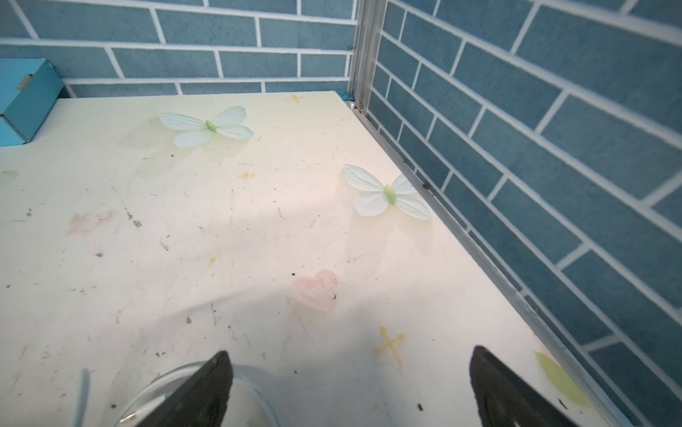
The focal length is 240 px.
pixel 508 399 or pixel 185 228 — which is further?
pixel 185 228

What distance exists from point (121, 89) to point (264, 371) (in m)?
0.42

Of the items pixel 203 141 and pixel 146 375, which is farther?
pixel 203 141

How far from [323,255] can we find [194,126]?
0.797 feet

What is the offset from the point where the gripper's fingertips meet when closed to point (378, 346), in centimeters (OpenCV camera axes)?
(2.4, 3.4, 7.9)

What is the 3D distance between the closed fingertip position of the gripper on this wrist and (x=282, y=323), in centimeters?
9.1

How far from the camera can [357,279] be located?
0.675 feet

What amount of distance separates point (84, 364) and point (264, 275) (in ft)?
0.36

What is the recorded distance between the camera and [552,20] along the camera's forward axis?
0.20 m

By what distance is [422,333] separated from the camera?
0.18 meters

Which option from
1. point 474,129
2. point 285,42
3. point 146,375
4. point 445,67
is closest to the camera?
point 146,375

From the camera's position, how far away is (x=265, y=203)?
24.3cm

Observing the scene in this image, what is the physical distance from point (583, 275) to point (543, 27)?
210 millimetres

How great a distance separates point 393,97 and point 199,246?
0.37 metres

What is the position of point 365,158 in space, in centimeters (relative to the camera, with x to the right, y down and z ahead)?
(2.9, -7.9, 32.5)

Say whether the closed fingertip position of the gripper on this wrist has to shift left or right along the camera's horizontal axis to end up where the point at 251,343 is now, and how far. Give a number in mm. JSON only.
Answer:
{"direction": "left", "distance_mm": 63}

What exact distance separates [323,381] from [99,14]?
17.60 inches

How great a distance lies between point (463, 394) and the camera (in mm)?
162

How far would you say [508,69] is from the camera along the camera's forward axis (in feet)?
0.80

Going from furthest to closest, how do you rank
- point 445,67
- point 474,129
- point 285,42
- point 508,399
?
point 285,42 > point 445,67 > point 474,129 > point 508,399

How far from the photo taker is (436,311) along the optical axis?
0.20m

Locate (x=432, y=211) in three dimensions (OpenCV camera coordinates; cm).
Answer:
(10.2, -1.0, 27.8)

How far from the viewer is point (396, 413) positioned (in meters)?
0.15

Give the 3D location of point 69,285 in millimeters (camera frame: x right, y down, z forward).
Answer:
(-192, 41, 166)

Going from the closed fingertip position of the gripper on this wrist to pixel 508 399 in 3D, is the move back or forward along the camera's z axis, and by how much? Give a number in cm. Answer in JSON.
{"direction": "back", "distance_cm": 2.5}

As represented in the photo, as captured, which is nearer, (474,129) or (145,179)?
(145,179)

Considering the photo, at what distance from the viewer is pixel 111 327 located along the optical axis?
15.4 cm
